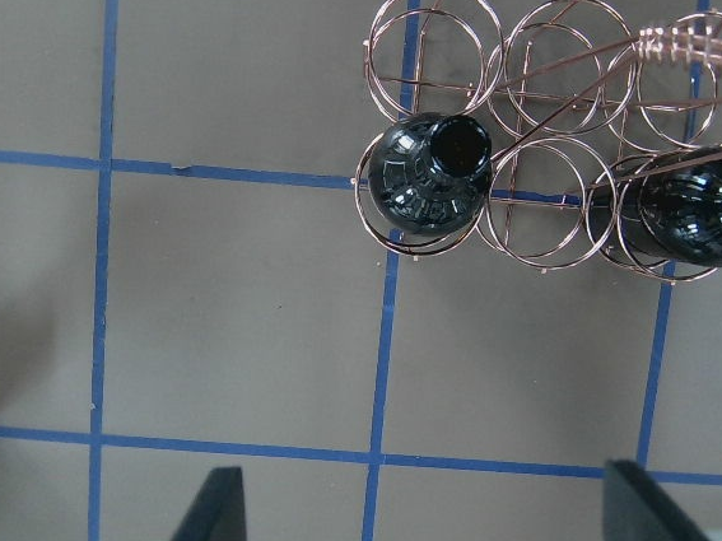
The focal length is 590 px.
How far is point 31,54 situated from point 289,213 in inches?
9.62

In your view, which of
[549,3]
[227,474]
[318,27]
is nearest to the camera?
[227,474]

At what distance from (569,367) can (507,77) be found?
0.256m

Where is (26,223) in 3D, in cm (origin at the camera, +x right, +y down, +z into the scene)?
(-28.0, -4.0, 50.0)

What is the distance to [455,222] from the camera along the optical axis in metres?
0.331

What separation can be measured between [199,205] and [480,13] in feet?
0.925

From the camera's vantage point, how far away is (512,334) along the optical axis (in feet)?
1.672

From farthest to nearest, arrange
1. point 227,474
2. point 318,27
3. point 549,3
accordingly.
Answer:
point 318,27
point 549,3
point 227,474

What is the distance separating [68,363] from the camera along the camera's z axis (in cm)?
51.7

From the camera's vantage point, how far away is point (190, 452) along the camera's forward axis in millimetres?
527

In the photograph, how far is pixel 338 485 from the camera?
53.1 centimetres

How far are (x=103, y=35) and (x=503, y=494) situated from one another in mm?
520

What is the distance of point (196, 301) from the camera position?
0.508m

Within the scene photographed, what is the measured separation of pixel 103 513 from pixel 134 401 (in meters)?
0.109

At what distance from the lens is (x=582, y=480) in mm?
528

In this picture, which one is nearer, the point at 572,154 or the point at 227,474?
the point at 227,474

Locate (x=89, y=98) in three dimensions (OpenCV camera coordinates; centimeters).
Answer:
(-22.2, -14.1, 48.4)

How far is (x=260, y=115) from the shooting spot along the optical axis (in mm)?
485

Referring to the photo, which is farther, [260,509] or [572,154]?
[260,509]

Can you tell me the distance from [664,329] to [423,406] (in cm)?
22.2

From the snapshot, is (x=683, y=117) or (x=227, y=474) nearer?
(x=227, y=474)

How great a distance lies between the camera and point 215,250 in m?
0.502

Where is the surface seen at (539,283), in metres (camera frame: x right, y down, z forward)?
(0.154, 0.011, 0.503)
